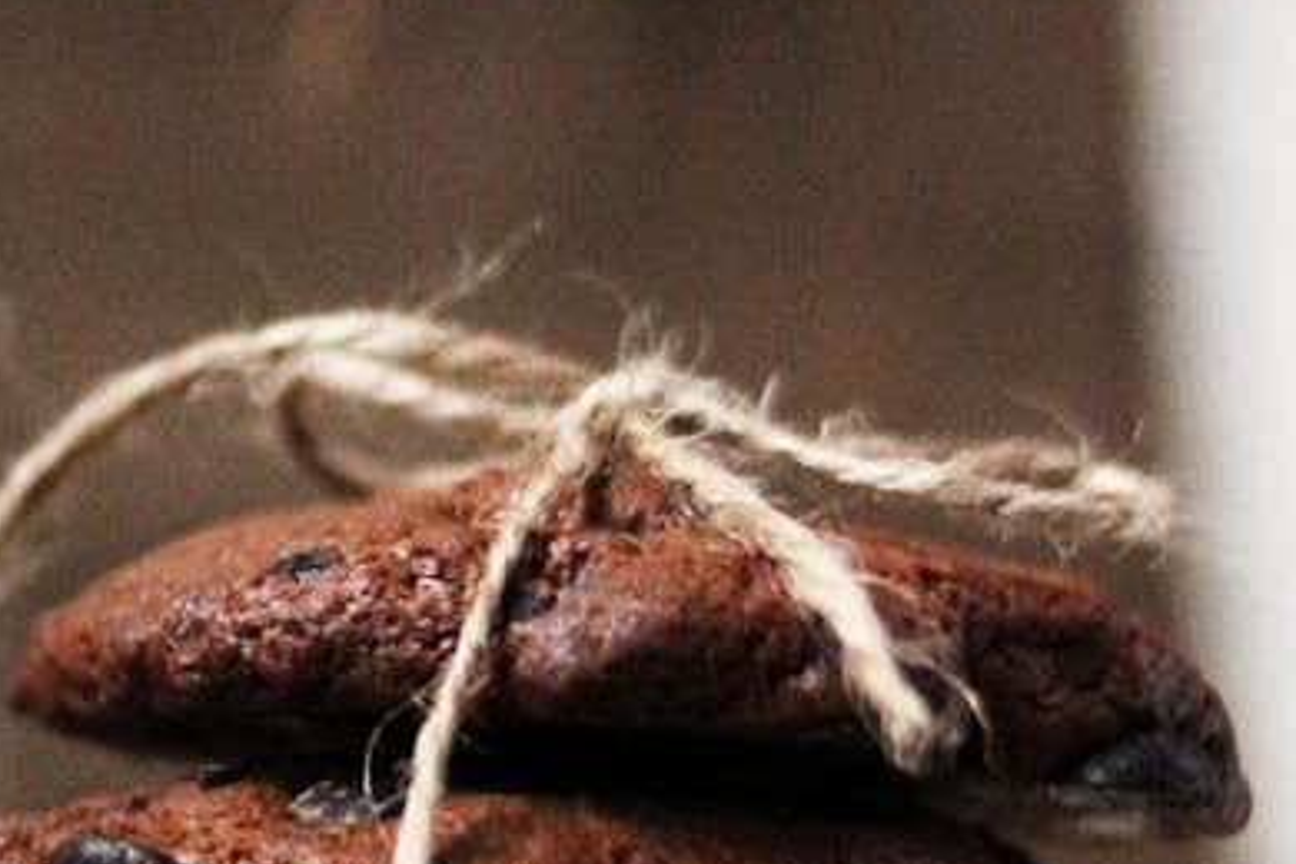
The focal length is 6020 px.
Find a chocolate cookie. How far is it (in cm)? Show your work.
Location: (633, 652)
Opposite edges: (61, 609), (1214, 699)
Span in the image = √((1214 − 61)² + (699 − 609)²) = 1157 px
True span ≈ 6.4 cm
Depth = focal length × true span ÷ span in the image = 6020 × 6.4 ÷ 1157 = 33.3 cm
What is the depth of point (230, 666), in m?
0.331
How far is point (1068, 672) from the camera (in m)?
0.335
